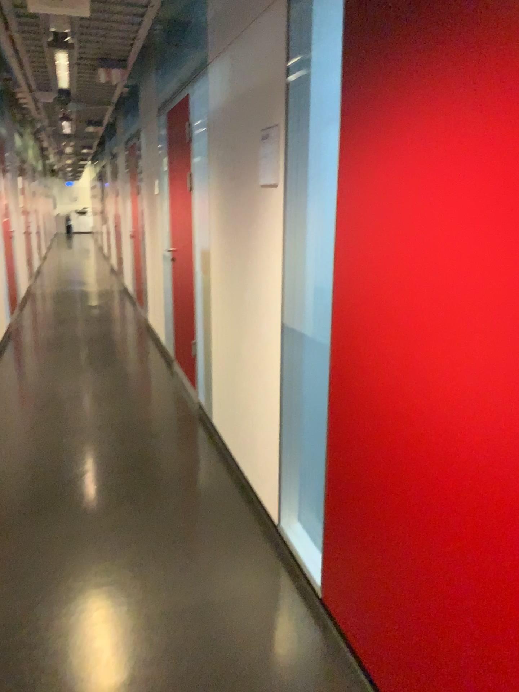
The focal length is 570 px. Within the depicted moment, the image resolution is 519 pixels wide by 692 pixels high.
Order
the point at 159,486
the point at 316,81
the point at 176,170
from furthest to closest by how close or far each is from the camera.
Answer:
the point at 176,170 → the point at 159,486 → the point at 316,81

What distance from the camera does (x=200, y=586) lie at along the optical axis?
219cm

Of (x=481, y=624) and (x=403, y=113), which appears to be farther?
(x=403, y=113)

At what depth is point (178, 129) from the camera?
3830 millimetres

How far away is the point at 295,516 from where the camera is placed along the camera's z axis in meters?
2.43

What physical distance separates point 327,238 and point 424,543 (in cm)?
104

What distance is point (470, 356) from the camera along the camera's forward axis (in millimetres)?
1155

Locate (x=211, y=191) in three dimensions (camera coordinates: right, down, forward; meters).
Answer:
(-0.26, -0.80, 3.13)

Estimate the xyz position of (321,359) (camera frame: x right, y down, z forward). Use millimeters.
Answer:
(233, 78, 2119)

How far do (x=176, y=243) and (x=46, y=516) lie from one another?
2.15 metres

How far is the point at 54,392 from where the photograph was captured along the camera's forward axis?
4426 millimetres

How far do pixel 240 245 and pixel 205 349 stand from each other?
3.40 ft

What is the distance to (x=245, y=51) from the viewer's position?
2404mm

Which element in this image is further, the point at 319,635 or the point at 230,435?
the point at 230,435

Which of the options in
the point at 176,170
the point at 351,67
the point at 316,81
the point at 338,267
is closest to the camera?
the point at 351,67

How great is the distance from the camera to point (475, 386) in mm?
1147

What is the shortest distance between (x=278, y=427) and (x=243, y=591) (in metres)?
0.65

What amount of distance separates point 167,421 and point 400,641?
261cm

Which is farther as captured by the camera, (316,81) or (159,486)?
(159,486)

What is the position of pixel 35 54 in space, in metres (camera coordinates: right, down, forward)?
(-1.34, -1.71, 3.45)

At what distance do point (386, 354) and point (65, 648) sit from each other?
1.43 meters

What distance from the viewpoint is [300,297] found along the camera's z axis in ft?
7.29

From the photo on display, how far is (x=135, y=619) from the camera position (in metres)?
2.01
